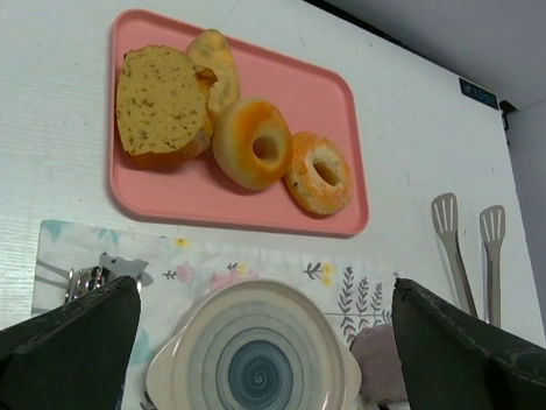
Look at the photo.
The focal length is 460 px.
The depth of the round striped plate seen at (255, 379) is 0.427 m.
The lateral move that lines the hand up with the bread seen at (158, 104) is 0.106 m left.
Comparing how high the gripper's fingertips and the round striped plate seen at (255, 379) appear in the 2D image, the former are higher.
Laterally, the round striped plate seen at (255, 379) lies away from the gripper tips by 0.018 m left.
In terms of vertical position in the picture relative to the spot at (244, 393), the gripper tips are further up.
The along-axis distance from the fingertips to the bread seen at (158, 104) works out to 0.271 m.
